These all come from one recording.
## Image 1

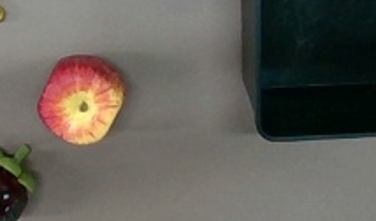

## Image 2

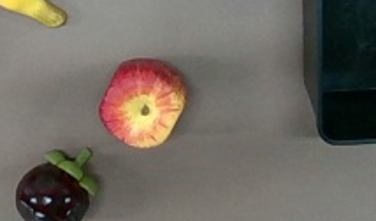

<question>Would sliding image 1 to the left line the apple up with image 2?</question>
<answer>no</answer>
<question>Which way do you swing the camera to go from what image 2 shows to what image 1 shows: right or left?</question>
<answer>right</answer>
